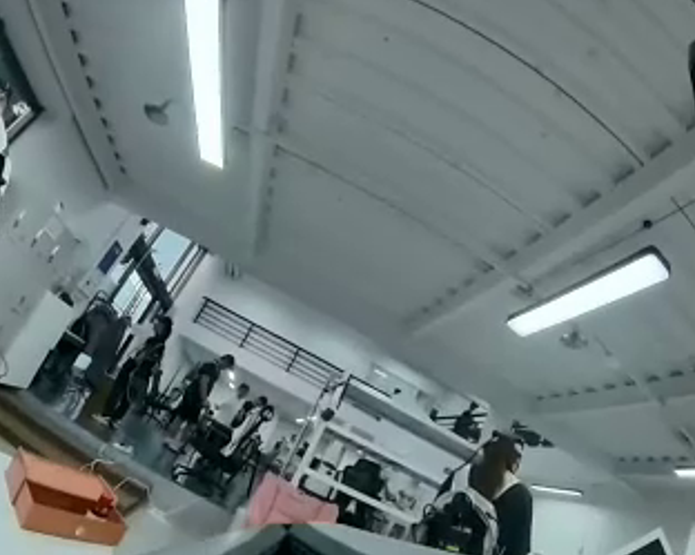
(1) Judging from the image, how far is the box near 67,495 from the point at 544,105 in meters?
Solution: Around 2.44 metres.
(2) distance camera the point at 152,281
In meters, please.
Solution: Around 5.91 metres.
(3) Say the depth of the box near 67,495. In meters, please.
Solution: Around 0.48 metres.
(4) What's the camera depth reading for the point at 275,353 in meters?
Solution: Around 6.34 metres.
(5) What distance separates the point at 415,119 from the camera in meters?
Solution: Around 2.04 metres.
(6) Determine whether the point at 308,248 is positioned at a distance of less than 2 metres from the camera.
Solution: No.
